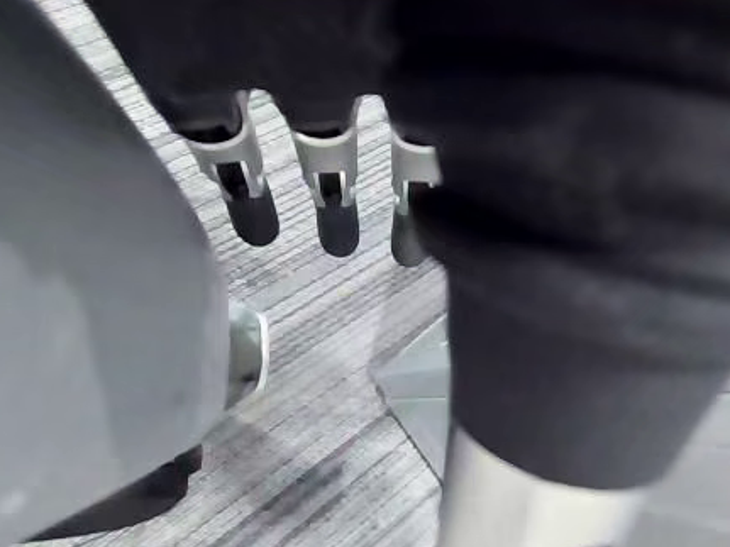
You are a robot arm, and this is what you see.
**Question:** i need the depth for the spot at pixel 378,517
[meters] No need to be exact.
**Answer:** It's about 0.49 m away.

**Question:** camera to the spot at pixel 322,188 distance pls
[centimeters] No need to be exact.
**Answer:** Maybe 17 cm.

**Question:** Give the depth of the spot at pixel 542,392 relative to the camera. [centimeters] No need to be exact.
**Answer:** I'd estimate 6 cm.

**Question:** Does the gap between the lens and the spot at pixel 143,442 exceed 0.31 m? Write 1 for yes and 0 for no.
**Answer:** 0

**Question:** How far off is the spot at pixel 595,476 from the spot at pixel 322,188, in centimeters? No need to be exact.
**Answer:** Estimated: 13 cm.

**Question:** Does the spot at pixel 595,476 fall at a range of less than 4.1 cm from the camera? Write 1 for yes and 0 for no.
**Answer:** 0

